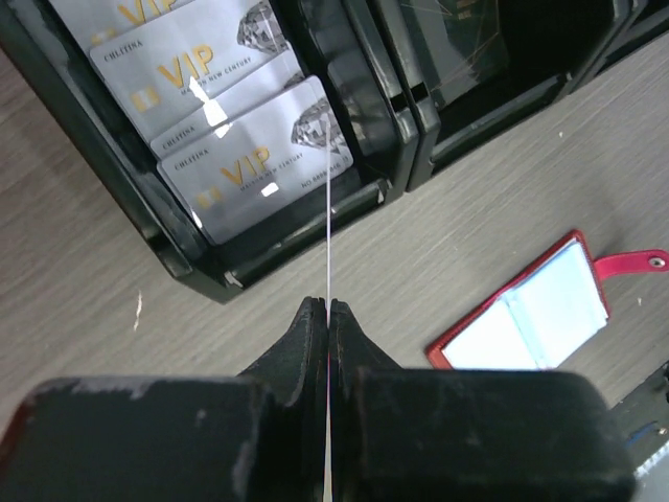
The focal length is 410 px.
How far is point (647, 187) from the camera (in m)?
0.34
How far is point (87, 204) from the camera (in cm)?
21.6
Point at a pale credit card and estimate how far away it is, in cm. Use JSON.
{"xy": [270, 156], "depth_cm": 21.8}
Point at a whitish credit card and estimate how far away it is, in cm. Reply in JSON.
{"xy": [282, 72], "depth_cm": 20.9}
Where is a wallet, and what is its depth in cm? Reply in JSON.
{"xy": [551, 309], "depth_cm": 33.3}
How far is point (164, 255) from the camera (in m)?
0.16
